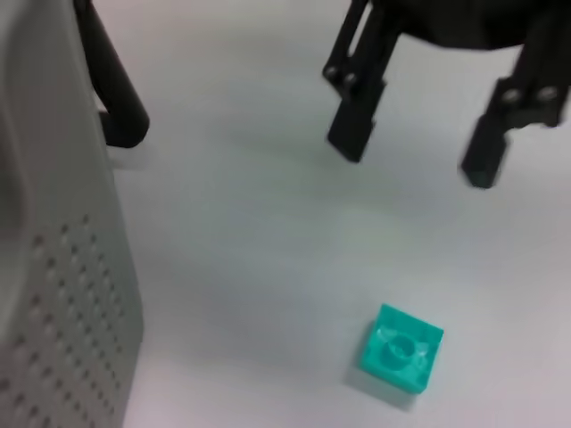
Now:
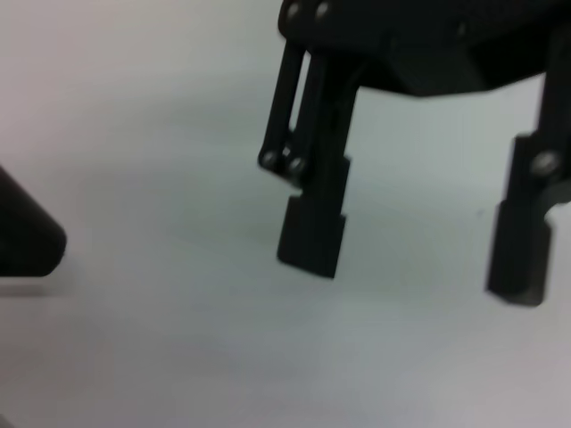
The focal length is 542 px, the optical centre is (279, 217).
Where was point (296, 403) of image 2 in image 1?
[312, 272]
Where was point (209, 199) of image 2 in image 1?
[256, 113]
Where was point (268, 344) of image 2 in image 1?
[294, 229]
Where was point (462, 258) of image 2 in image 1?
[455, 190]
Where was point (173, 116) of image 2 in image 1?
[231, 40]
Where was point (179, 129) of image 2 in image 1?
[236, 53]
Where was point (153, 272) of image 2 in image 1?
[207, 162]
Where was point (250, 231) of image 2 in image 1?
[288, 144]
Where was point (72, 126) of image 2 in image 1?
[145, 34]
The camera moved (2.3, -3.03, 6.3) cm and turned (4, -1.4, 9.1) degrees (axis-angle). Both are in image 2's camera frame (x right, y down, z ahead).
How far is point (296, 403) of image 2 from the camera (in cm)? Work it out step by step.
Same point in image 1: (312, 272)
Lens distortion: small
Corrected for the turn = (312, 272) rotated by (-4, 1.4, -9.1) degrees = (337, 303)
Parallax in y = 303 - 403 = -100 px
Pixels from centre = 303 - 217 = 86 px
Depth = (focal length * move down - pixels from centre * move ahead) / parallax = (542 * (-3.03) - 86 * 6.3) / (-100) = (-1642.26 - 541.8) / (-100) = -2184.06 / (-100) = 21.8 cm
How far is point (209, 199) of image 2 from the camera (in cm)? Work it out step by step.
Same point in image 1: (256, 113)
Lens distortion: small
Corrected for the turn = (256, 113) rotated by (-4, 1.4, -9.1) degrees = (256, 156)
Parallax in x = 256 - 209 = 47 px
Pixels from centre = 256 - 279 = -23 px
Depth = (focal length * move right - pixels from centre * move ahead) / parallax = (542 * 2.3 - (-23) * 6.3) / 47 = (1246.6 - (-144.9)) / 47 = 1391.5 / 47 = 29.6 cm
